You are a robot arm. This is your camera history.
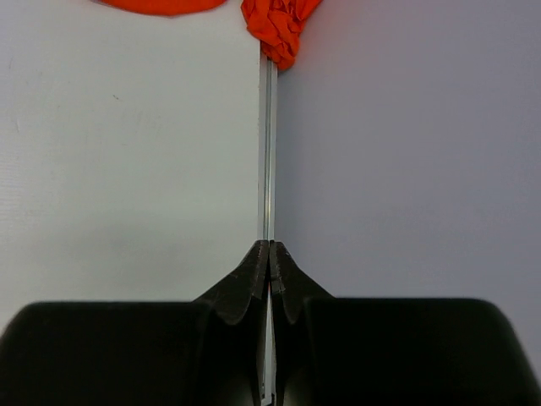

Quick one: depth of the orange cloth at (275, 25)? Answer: Approx. 43.9 cm.
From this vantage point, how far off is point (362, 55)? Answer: Approx. 39.3 cm.
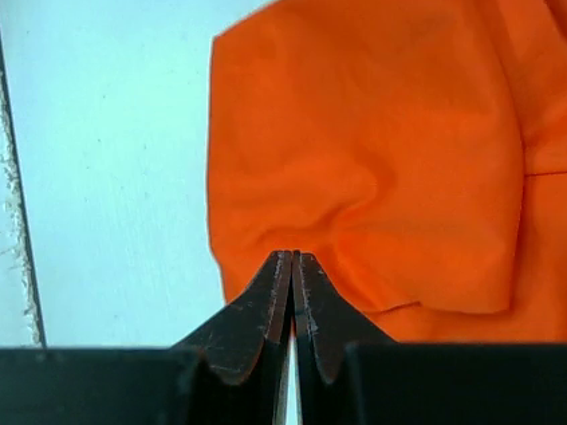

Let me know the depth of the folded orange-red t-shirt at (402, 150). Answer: Approx. 25.8 cm.
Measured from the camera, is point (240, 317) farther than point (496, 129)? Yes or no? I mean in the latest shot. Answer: No.
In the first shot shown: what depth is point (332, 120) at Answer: Approx. 43.0 cm.
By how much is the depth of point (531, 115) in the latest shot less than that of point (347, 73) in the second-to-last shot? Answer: 16.8 cm.
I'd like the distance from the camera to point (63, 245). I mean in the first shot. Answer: Approx. 31.3 cm.
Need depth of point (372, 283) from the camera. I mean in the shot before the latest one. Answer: Approx. 37.2 cm.
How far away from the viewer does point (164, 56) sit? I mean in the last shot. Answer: Approx. 38.9 cm.
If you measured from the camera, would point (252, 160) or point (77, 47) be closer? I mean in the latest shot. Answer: Point (252, 160).
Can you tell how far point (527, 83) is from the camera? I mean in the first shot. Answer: Approx. 25.9 cm.
